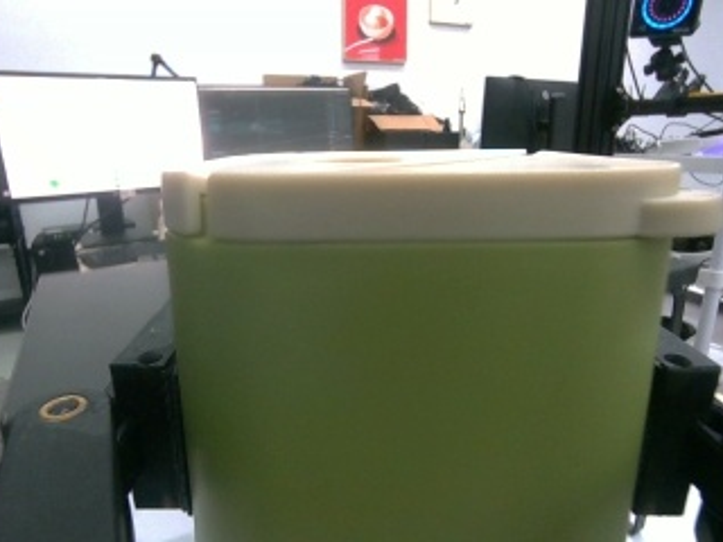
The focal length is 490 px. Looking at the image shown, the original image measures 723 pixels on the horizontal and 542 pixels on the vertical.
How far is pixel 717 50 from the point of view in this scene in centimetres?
379.9

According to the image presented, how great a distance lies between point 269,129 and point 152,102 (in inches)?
14.86

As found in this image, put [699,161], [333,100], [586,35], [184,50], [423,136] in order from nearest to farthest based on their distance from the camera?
[586,35]
[699,161]
[333,100]
[184,50]
[423,136]

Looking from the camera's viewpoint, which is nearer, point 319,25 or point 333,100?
point 333,100

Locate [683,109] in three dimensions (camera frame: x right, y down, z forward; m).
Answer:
(0.751, -0.378, 1.177)

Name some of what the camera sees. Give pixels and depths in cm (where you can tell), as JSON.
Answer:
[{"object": "monitor", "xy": [89, 134], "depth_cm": 141.5}, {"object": "green container", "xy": [416, 382]}]

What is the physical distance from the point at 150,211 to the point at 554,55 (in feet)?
11.573

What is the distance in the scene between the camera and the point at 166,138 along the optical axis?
1542mm

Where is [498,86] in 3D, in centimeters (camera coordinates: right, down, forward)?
(50.9, -69.0, 186.0)

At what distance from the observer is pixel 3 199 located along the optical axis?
1.327 m

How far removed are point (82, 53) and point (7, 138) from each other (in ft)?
4.956

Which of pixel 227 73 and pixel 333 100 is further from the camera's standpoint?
pixel 227 73

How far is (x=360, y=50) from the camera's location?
10.645 feet

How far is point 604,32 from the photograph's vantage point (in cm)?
129.7

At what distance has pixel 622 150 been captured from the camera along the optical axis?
66.74 inches

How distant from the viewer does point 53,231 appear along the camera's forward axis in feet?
8.045

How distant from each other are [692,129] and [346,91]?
1205 mm

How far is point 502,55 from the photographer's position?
12.191 feet
